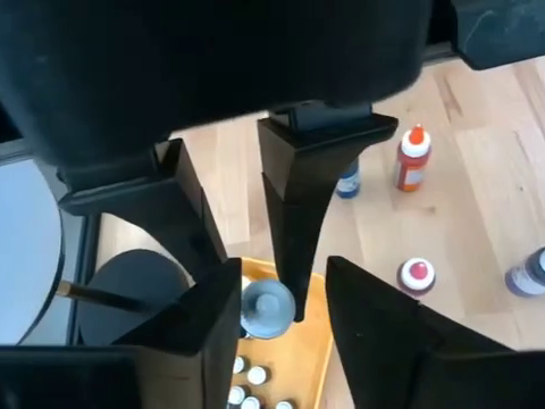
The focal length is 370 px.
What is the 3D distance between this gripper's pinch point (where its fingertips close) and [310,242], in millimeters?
16

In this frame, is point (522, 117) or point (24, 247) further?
point (522, 117)

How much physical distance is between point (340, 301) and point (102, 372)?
2.69 inches

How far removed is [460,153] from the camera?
477mm

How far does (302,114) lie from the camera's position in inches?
3.95

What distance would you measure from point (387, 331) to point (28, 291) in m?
0.242

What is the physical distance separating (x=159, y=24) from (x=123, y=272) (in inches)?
19.71

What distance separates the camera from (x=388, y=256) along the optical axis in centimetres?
44.6

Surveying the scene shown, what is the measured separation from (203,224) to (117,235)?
1.592 feet

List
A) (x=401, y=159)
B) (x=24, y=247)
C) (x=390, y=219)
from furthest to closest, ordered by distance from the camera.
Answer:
(x=390, y=219)
(x=401, y=159)
(x=24, y=247)

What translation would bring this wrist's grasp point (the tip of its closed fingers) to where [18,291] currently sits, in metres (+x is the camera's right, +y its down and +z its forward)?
(-0.166, 0.035, 0.113)

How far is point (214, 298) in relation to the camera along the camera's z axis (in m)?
0.075

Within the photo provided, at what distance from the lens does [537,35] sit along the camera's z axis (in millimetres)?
94

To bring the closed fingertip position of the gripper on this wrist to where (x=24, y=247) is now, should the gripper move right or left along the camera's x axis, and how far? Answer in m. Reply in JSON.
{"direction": "left", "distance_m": 0.165}

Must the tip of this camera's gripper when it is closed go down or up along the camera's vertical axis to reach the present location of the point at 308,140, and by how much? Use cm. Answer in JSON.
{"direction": "up", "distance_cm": 3.7}

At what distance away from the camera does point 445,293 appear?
1.366 feet

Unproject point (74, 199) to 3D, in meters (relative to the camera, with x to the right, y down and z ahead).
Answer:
(-0.049, -0.001, 0.089)

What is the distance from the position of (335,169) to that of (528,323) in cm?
39.6

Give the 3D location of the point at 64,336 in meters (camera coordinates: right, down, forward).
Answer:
(-0.285, 0.181, 0.484)

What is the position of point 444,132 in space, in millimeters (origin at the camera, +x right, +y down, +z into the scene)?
(225, -94, 493)

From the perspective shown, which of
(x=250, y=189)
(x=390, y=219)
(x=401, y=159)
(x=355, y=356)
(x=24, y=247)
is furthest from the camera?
(x=250, y=189)

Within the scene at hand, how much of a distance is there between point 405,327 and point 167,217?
0.069 m

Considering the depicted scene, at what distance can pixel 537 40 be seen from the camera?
0.308 ft

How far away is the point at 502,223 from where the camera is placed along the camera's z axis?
0.432 meters

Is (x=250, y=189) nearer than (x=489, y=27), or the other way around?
(x=489, y=27)

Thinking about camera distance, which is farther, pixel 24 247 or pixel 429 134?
pixel 429 134

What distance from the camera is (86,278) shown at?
0.510m
